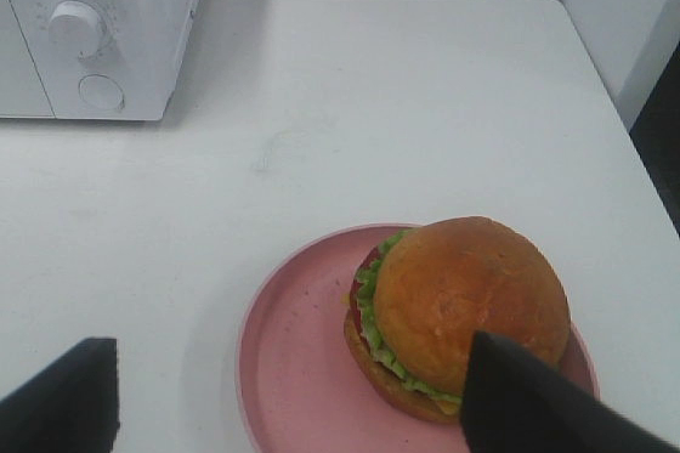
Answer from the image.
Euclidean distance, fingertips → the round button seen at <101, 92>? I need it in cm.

42.9 cm

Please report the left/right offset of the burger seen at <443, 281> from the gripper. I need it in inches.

3.2 in right

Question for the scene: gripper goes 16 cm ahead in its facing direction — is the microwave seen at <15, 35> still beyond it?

yes

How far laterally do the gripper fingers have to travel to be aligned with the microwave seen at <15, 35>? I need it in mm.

200 mm left

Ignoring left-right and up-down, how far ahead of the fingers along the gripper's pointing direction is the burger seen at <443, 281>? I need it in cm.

17.2 cm

